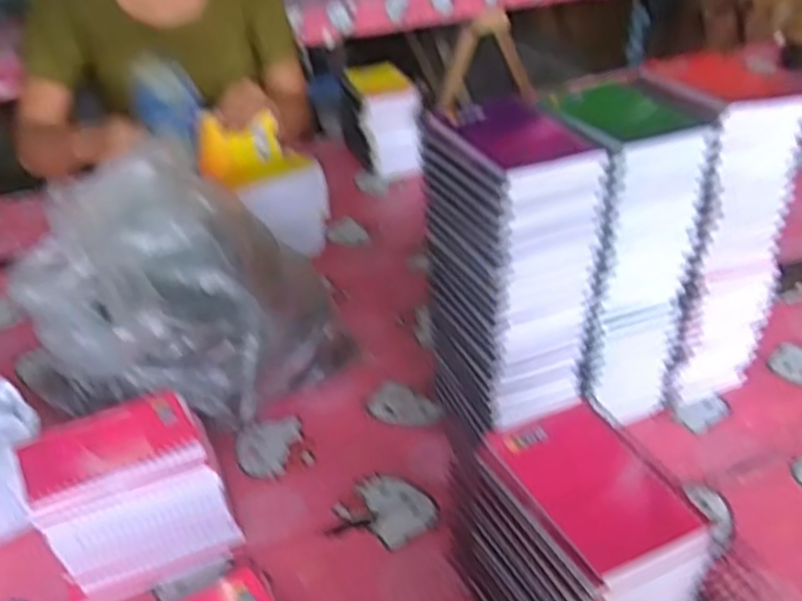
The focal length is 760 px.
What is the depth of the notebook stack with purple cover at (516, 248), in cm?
66.4
